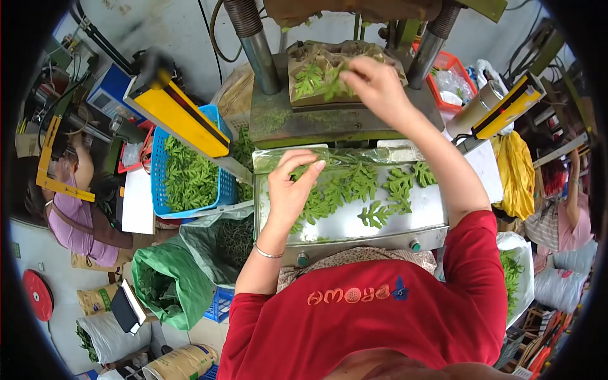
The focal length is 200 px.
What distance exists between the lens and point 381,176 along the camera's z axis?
18.85 inches

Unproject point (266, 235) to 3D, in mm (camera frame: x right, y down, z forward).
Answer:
(-64, 71, 295)

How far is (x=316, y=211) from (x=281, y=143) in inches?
6.96

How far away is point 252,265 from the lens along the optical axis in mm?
316

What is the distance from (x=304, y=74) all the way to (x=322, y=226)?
0.660 metres

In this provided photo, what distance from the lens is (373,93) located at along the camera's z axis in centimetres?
21.7

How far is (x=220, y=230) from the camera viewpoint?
866 mm

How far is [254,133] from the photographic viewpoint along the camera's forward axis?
0.412 metres

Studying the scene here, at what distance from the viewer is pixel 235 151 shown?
0.771 metres

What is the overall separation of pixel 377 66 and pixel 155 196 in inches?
28.12

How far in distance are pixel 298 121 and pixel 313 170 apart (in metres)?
0.181

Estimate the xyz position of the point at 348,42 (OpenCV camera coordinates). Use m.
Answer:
(0.102, -0.364, 0.373)

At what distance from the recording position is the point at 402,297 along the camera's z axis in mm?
212

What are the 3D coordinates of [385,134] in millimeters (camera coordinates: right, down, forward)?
(179, -128, 412)

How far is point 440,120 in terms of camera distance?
1.252 feet

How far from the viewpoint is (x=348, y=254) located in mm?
408

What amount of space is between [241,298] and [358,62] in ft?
1.366

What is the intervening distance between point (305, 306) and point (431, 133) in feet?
0.953
